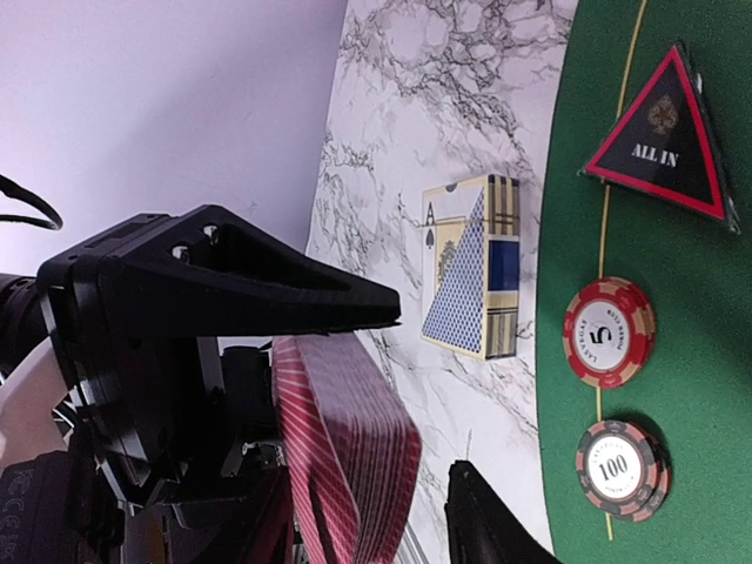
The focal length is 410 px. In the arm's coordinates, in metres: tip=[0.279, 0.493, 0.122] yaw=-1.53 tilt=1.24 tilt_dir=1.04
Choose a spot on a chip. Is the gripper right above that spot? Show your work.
Chip: pixel (617, 464)
Spot straight below the gripper: (371, 484)
Offset right in the image ≈ 0.006 m
Offset up in the image ≈ -0.017 m (measured in the arm's xy plane; from this camera angle, the point appears above the landing spot)
Image right, in the arm's axes = (cos(yaw), sin(yaw)) = (cos(-1.53), sin(-1.53)) = (0.041, -0.999)
Image up, in the arm's axes = (-sin(yaw), cos(yaw)) = (0.999, 0.041)
Move = offset right × image right + offset up × image up = 0.006 × (0.041, -0.999) + (-0.017) × (0.999, 0.041) = (-0.017, -0.007) m
New position = tip + move = (0.279, 0.493) + (-0.017, -0.007) = (0.262, 0.486) m
Distance to move = √((-0.017)² + (-0.007)²) = 0.018 m
Lined up (within 0.02 m)? 0.018 < 0.02, so yes
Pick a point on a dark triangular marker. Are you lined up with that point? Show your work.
Dark triangular marker: pixel (659, 152)
Spot straight below the gripper: (371, 484)
Offset right in the image ≈ 0.032 m
Offset up in the image ≈ 0.094 m
Image right, in the arm's axes = (cos(yaw), sin(yaw)) = (cos(-1.53), sin(-1.53)) = (0.041, -0.999)
Image up, in the arm's axes = (-sin(yaw), cos(yaw)) = (0.999, 0.041)
Move = offset right × image right + offset up × image up = 0.032 × (0.041, -0.999) + 0.094 × (0.999, 0.041) = (0.095, -0.028) m
New position = tip + move = (0.279, 0.493) + (0.095, -0.028) = (0.374, 0.465) m
Distance to move = √(0.095² + (-0.028)²) = 0.099 m
Lined up (within 0.02 m)? 0.099 ≥ 0.02, so no
